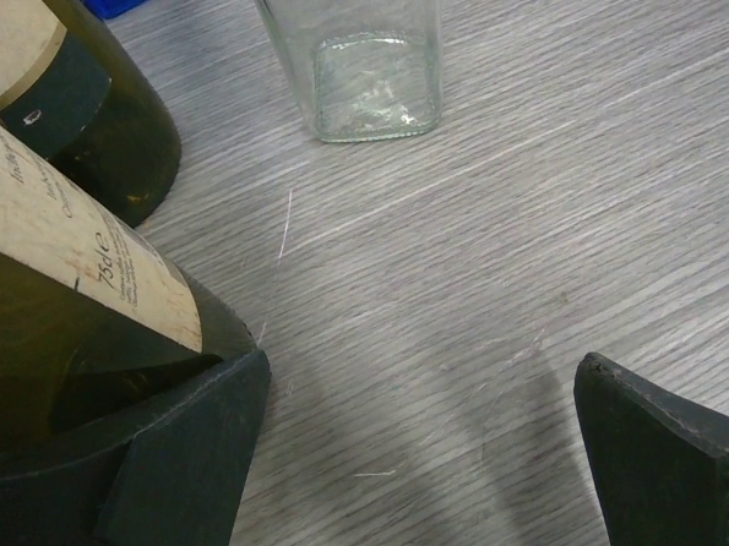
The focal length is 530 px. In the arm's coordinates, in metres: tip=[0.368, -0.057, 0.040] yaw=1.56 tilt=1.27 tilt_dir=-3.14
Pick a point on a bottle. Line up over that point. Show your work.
Bottle: at (27, 55)
Going straight down, the gripper lands at: (422, 385)
Error right in the image ≈ -0.095 m
Error up in the image ≈ 0.068 m
Image right, in the arm's axes = (cos(yaw), sin(yaw)) = (cos(1.56), sin(1.56)) = (0.011, 1.000)
Image up, in the arm's axes = (-sin(yaw), cos(yaw)) = (-1.000, 0.011)
Move = error right × image right + error up × image up = -0.095 × (0.011, 1.000) + 0.068 × (-1.000, 0.011) = (-0.069, -0.094) m
Target = tip + move = (0.368, -0.057) + (-0.069, -0.094) = (0.299, -0.151) m
Length of the move = √((-0.069)² + (-0.094)²) = 0.117 m
Lined up before moving (within 0.02 m)? 0.117 ≥ 0.02, so no
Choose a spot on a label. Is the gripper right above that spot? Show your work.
Label: at (88, 245)
Going straight down, the gripper lands at: (422, 385)
Error right in the image ≈ -0.056 m
Error up in the image ≈ 0.006 m
Image right, in the arm's axes = (cos(yaw), sin(yaw)) = (cos(1.56), sin(1.56)) = (0.011, 1.000)
Image up, in the arm's axes = (-sin(yaw), cos(yaw)) = (-1.000, 0.011)
Move = error right × image right + error up × image up = -0.056 × (0.011, 1.000) + 0.006 × (-1.000, 0.011) = (-0.007, -0.056) m
Target = tip + move = (0.368, -0.057) + (-0.007, -0.056) = (0.361, -0.113) m
Length of the move = √((-0.007)² + (-0.056)²) = 0.056 m
Lined up (within 0.02 m)? 0.056 ≥ 0.02, so no
